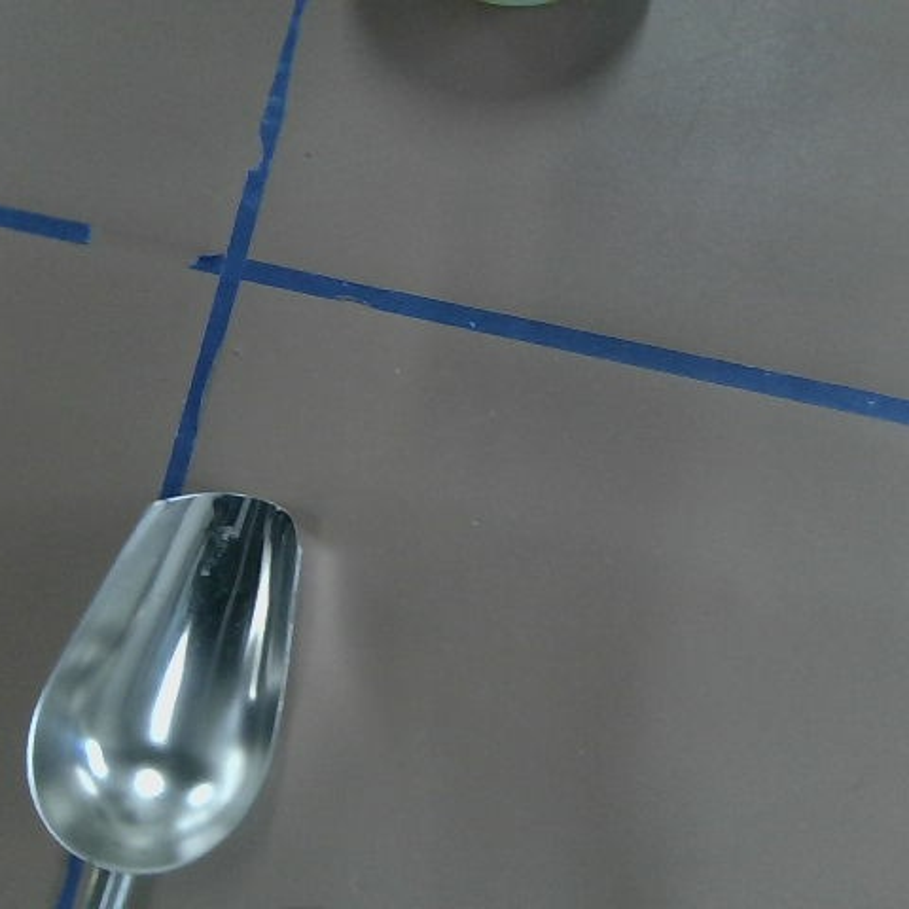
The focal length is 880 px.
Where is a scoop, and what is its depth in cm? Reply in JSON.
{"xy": [156, 724], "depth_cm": 35.6}
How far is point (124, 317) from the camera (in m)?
0.402
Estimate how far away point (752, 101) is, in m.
0.378
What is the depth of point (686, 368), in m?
0.371
